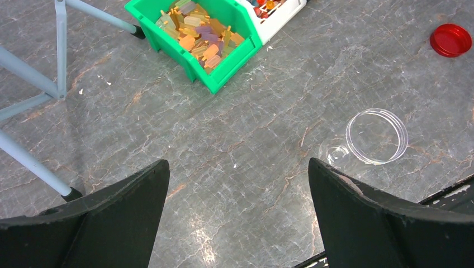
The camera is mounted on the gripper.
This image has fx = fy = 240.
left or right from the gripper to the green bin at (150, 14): Left
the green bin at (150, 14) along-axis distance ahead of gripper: 12.6 in
